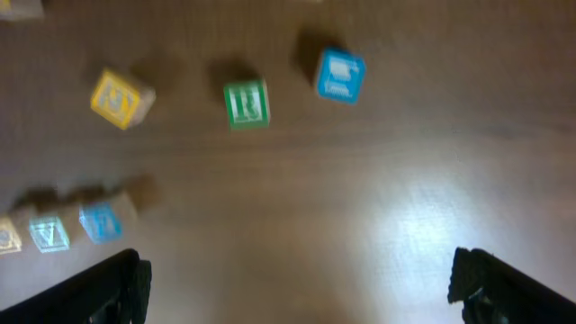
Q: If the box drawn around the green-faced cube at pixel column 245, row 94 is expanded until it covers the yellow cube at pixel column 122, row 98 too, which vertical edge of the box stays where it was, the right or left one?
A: right
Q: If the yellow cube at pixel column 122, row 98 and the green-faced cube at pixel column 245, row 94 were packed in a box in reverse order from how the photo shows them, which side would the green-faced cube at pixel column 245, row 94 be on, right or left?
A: left
